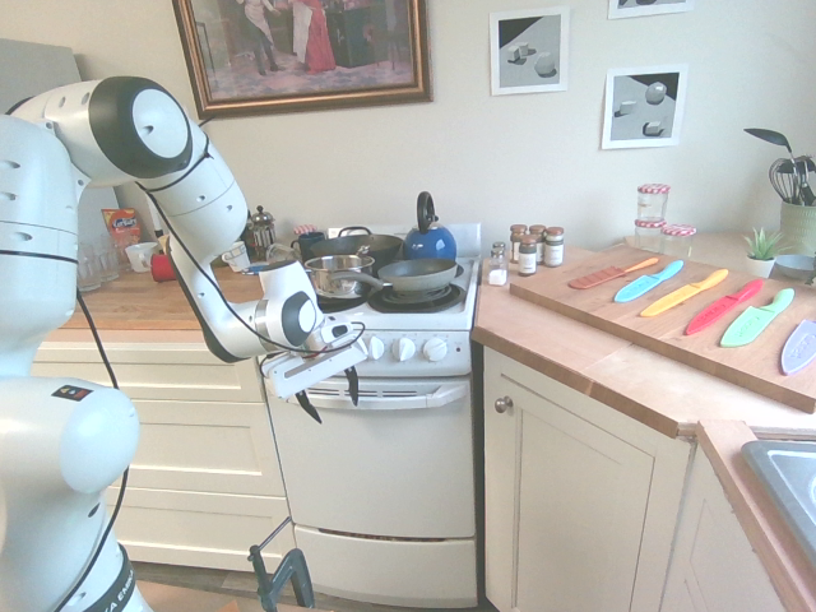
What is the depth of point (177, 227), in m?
0.68
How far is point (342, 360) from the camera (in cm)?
100.1
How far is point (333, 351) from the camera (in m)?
0.99
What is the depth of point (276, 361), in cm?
95.6
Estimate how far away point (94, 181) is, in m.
0.54
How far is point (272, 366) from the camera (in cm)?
94.8
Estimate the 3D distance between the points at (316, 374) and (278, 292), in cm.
21.7
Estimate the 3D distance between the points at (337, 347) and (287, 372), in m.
0.11
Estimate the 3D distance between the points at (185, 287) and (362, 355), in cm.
37.5
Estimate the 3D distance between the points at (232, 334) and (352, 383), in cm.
29.6
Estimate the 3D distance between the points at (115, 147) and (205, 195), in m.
0.16
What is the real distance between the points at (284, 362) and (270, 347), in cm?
12.7
